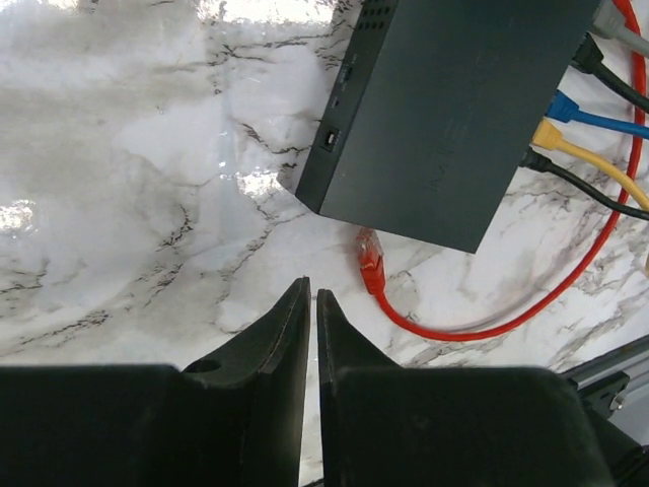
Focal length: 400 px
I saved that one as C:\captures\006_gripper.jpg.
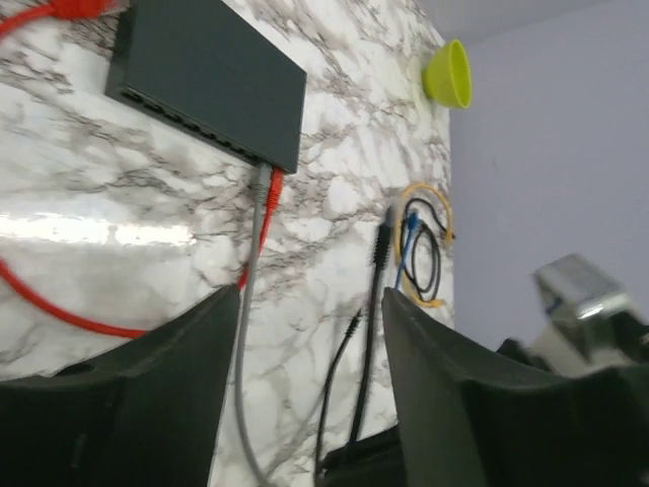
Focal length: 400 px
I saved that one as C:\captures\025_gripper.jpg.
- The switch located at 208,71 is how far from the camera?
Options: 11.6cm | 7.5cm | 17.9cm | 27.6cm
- 27.6cm
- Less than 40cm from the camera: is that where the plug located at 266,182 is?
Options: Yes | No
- Yes
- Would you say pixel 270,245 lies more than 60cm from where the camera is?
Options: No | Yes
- No
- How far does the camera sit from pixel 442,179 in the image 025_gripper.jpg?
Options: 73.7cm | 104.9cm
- 73.7cm
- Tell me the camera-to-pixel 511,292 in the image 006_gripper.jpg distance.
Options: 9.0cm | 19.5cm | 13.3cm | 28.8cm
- 28.8cm
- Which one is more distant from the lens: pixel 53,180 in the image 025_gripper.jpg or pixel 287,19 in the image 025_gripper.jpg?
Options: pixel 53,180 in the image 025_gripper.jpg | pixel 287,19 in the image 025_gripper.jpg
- pixel 287,19 in the image 025_gripper.jpg
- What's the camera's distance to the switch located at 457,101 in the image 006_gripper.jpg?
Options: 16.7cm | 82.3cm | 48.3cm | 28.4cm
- 16.7cm
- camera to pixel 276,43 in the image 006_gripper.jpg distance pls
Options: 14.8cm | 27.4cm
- 14.8cm
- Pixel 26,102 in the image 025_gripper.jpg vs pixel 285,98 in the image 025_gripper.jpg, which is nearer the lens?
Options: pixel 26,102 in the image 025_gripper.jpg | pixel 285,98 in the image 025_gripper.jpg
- pixel 26,102 in the image 025_gripper.jpg
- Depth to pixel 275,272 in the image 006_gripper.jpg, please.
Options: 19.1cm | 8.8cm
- 19.1cm
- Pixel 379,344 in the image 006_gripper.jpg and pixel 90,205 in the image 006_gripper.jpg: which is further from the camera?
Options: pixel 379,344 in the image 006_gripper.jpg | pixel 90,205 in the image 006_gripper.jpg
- pixel 379,344 in the image 006_gripper.jpg
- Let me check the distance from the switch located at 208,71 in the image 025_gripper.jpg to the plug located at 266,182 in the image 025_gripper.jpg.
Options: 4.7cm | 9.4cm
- 9.4cm
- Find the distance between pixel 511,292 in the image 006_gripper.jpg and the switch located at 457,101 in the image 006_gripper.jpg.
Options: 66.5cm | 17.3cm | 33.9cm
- 17.3cm
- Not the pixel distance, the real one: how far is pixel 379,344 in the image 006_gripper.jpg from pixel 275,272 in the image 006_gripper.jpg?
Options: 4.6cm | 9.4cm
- 9.4cm
